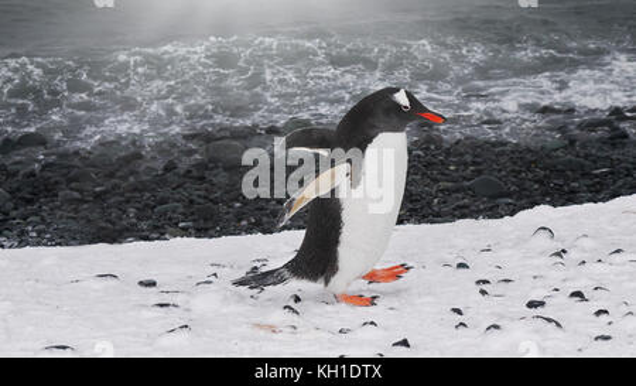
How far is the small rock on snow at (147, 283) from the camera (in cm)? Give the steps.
Edges: (137, 283), (157, 283)
True size ≈ 11.5 cm
Size in pixels = 157 − 137 = 20 px
Focal length ≈ 790 px
Distance = focal length × true size / size in pixels = 790 × 11.5 / 20 = 454.2 cm
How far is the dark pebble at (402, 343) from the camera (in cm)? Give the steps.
Edges: (391, 344), (410, 346)
True size ≈ 8.6 cm
Size in pixels = √((410 − 391)² + (346 − 344)²) = 19 px
Distance = focal length × true size / size in pixels = 790 × 8.6 / 19 = 357.6 cm
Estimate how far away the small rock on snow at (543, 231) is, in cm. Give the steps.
Edges: (533, 232), (554, 235)
True size ≈ 14.7 cm
Size in pixels = √((554 − 533)² + (235 − 232)²) = 21 px
Distance = focal length × true size / size in pixels = 790 × 14.7 / 21 = 553.0 cm
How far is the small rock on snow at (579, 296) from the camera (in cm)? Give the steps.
Edges: (570, 293), (588, 299)
True size ≈ 10.2 cm
Size in pixels = √((588 − 570)² + (299 − 293)²) = 19 px
Distance = focal length × true size / size in pixels = 790 × 10.2 / 19 = 424.1 cm
